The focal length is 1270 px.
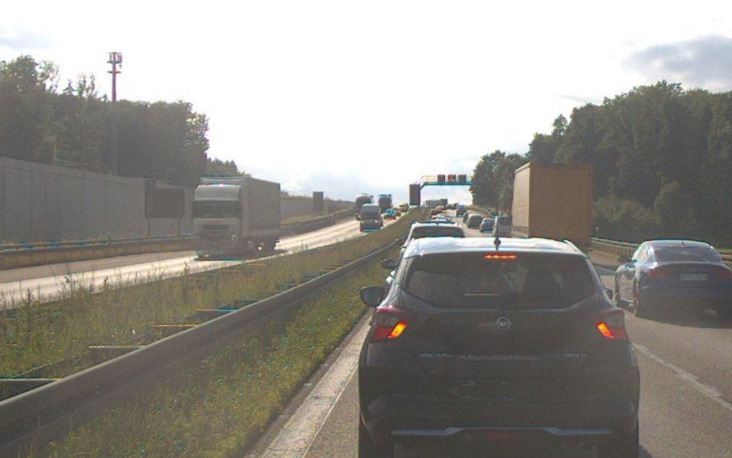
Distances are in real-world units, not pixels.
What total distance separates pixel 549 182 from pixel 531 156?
1253 mm

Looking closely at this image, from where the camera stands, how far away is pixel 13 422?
5.90m

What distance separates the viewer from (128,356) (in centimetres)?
893

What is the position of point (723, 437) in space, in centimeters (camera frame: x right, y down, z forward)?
(269, 150, 934)

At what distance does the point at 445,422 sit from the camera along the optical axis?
735 cm

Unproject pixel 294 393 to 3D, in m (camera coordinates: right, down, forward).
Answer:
(-0.66, 1.46, 11.97)

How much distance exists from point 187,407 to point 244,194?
5922cm

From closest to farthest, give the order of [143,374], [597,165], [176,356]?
[143,374] < [176,356] < [597,165]

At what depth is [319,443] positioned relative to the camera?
922 cm

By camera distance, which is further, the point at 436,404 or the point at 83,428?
the point at 436,404

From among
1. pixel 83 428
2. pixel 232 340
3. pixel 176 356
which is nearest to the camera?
pixel 83 428

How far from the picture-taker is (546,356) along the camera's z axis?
7.43 meters

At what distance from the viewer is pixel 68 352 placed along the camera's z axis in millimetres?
8669

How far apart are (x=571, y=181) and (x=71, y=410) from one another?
44621 millimetres

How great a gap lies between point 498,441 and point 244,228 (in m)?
60.8

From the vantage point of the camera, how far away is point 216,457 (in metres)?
8.18

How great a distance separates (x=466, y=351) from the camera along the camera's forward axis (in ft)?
24.3

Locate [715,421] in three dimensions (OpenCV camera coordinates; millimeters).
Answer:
(2867, 1507, 10196)

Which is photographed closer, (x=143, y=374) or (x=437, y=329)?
(x=437, y=329)

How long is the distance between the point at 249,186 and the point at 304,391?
57939 mm

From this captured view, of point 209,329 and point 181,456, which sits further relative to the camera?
point 209,329

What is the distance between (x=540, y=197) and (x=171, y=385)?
4182 cm

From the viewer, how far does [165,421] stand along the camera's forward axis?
8.21m
